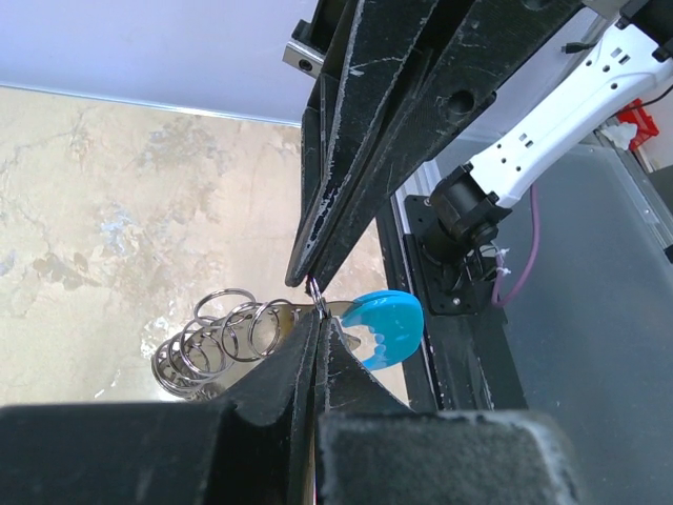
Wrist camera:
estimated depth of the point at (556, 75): 27.8 in
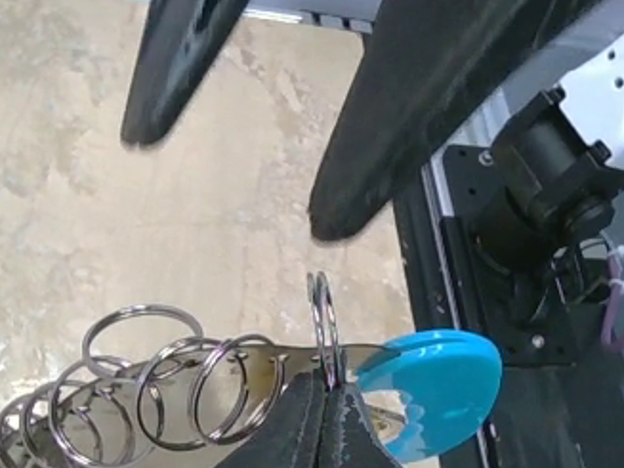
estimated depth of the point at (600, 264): 23.1 in
